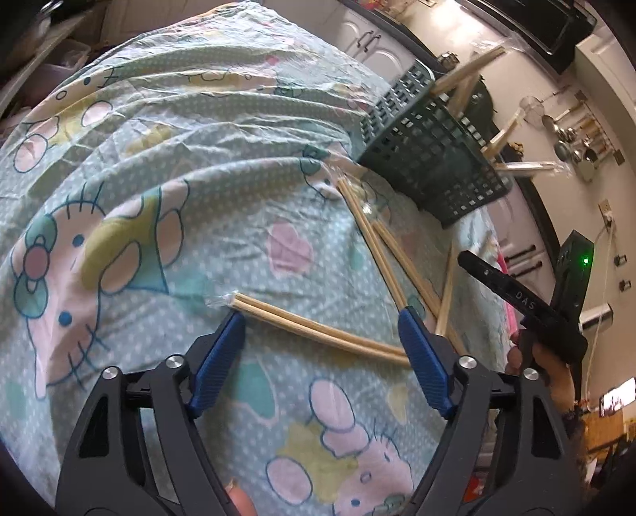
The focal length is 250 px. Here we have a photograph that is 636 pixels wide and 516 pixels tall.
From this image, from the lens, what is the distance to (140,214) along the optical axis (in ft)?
0.316

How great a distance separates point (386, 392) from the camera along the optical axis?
0.466 feet

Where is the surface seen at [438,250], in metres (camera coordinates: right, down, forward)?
(0.138, -0.003, 0.258)

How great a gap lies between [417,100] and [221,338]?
215mm

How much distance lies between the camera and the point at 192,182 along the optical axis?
0.120 meters

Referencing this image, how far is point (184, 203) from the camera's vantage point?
115 millimetres

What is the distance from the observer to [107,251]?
3.21 inches

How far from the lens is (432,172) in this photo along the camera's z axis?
232 millimetres

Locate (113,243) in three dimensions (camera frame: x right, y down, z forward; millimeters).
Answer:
(-95, -4, 84)

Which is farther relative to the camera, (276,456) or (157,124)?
(157,124)

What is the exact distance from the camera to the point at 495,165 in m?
0.222

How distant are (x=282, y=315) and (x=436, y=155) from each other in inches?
8.16

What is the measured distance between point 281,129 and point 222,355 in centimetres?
17.9

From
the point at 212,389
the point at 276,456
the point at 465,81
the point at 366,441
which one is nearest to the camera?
the point at 212,389

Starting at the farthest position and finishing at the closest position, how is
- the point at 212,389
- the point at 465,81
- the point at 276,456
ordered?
the point at 465,81 → the point at 276,456 → the point at 212,389

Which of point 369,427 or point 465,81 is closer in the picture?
point 369,427

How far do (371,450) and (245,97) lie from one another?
0.285 metres

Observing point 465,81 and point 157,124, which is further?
point 465,81

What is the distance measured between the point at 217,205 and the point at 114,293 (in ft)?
0.246

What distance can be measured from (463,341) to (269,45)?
47.2 cm

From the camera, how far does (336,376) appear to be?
0.129 meters

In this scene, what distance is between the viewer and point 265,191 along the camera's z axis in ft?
0.503

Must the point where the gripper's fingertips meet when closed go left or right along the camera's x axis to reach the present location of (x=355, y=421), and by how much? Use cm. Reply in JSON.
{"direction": "right", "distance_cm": 2.3}

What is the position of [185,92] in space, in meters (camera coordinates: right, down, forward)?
(-0.106, -0.129, 0.144)

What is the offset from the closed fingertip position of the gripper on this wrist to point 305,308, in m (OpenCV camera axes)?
(-0.007, -0.003, 0.006)

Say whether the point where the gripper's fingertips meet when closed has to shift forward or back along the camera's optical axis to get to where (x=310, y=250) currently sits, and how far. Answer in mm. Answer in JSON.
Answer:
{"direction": "forward", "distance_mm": 25}

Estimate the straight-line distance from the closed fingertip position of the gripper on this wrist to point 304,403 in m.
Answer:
0.049
